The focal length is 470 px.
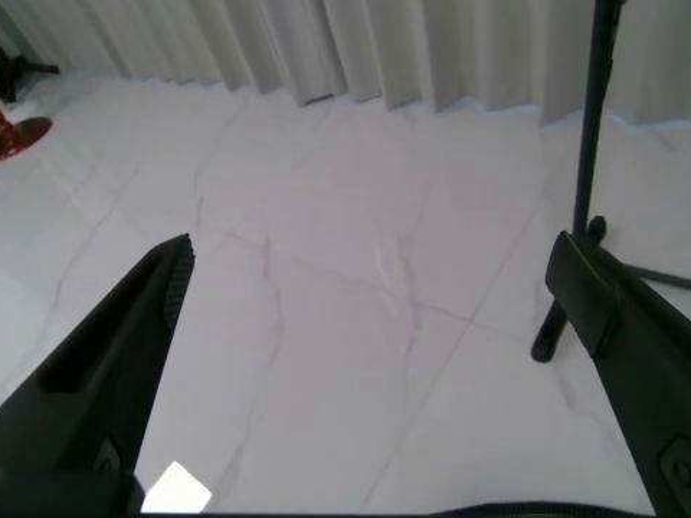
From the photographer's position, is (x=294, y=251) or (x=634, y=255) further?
(x=294, y=251)

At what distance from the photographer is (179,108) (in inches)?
83.42

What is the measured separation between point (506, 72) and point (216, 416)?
1.29m

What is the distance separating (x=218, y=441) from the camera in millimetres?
1021

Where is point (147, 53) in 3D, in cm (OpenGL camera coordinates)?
(-98.7, 102.4, -229.6)

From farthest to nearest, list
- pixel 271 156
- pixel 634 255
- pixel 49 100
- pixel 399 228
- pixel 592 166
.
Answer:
pixel 49 100, pixel 271 156, pixel 399 228, pixel 634 255, pixel 592 166

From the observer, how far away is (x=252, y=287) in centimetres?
129.5

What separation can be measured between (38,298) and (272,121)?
40.88 inches

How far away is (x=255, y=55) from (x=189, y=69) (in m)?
0.51

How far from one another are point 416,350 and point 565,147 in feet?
2.48

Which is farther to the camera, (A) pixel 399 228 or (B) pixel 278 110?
(B) pixel 278 110

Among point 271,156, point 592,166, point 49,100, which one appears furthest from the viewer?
point 49,100

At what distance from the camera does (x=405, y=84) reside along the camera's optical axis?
1.65 metres

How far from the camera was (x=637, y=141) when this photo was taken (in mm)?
1295

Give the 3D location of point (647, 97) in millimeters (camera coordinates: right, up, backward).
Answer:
(822, 442, -1284)

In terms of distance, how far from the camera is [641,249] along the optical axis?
1.07 m

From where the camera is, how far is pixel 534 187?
4.169 feet

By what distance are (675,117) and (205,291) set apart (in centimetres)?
139.7

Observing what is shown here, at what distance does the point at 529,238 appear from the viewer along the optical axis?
1166 millimetres

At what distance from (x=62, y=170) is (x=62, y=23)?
3.315 ft

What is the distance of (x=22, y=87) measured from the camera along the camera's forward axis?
291.0 centimetres

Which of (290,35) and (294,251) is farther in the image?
(290,35)

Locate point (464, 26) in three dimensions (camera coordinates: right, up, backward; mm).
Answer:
(363, 712, -1434)
